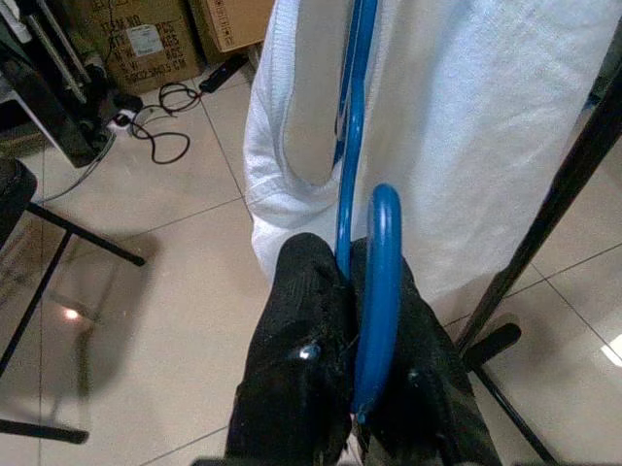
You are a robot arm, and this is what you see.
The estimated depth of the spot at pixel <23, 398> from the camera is 35.5 in.
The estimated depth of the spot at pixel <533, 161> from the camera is 6.8 in.
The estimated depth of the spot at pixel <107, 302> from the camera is 40.3 in.
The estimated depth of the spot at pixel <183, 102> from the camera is 59.6 in.
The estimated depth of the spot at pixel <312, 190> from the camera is 6.7 in.
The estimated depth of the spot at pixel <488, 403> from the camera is 30.0 in.
